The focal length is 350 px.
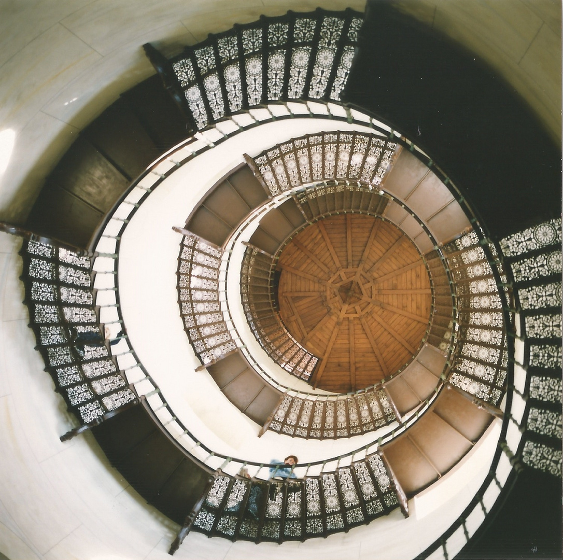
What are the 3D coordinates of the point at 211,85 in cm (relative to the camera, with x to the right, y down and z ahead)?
(-77, -212, 383)

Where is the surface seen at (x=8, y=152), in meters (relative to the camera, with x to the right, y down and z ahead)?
(-2.92, -1.36, 3.73)

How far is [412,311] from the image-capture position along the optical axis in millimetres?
9844

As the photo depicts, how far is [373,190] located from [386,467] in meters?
4.92

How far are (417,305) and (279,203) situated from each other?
4991 millimetres

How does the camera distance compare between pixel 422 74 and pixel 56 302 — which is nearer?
pixel 422 74

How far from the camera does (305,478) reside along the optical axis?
589 cm

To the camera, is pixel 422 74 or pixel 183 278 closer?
pixel 422 74

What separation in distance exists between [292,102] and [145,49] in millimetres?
1651

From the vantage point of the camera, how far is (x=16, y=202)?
4.07m

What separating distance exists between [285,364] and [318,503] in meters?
3.86

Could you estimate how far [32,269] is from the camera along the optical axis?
176 inches

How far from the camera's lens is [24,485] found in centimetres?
467

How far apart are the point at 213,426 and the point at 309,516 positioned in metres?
2.41

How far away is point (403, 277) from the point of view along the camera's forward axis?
988cm

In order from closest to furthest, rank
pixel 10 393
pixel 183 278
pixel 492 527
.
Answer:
pixel 492 527
pixel 10 393
pixel 183 278

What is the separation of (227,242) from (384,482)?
15.9 feet

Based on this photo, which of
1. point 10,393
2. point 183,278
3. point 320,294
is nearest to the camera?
point 10,393

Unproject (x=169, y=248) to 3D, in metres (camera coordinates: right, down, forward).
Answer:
(-1.99, -0.56, 6.24)

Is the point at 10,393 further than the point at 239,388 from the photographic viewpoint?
No

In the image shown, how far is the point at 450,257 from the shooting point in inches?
228

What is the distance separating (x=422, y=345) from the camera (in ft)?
24.4

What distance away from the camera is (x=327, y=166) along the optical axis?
606 centimetres
